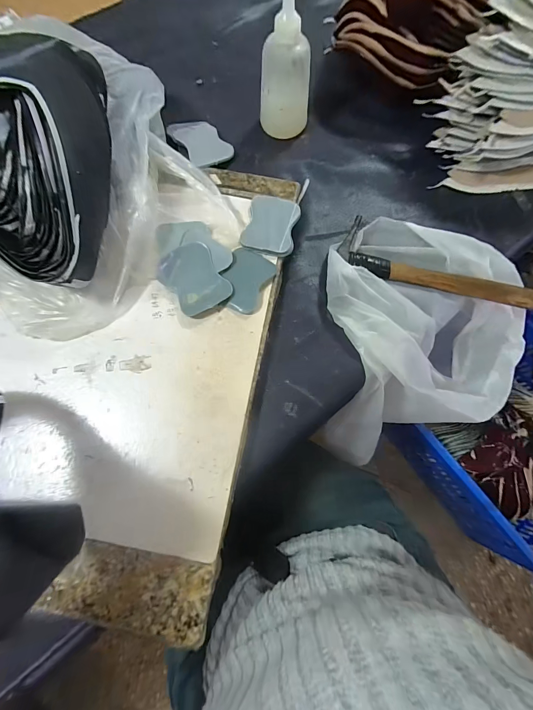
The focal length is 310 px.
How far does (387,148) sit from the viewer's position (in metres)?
0.421

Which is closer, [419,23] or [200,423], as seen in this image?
[200,423]

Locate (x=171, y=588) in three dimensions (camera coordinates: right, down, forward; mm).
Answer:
(-80, 197, 261)

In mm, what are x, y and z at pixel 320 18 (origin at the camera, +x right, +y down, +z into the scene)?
(83, -520, 477)

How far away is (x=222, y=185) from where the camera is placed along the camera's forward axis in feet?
1.281

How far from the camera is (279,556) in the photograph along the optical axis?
35.6 centimetres

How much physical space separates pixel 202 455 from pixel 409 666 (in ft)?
0.662

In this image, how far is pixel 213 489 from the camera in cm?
28.4

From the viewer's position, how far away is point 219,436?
0.983 ft

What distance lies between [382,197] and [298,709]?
47.4 centimetres

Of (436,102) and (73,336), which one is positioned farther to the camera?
(436,102)

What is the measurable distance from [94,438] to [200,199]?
0.293m

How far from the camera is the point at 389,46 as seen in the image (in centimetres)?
39.2

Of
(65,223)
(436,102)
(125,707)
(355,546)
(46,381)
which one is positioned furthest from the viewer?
(125,707)

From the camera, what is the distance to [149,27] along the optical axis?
48.3cm

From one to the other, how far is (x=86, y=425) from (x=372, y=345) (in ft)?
0.990

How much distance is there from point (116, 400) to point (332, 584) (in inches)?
10.55

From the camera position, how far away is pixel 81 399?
0.308 m

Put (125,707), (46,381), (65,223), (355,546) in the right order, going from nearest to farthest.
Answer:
(65,223), (46,381), (355,546), (125,707)

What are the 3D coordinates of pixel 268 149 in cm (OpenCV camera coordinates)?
(0.2, -28.2, 42.3)

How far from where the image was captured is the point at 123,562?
267 mm

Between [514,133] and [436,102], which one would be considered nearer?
[514,133]

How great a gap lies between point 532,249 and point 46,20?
67.3cm
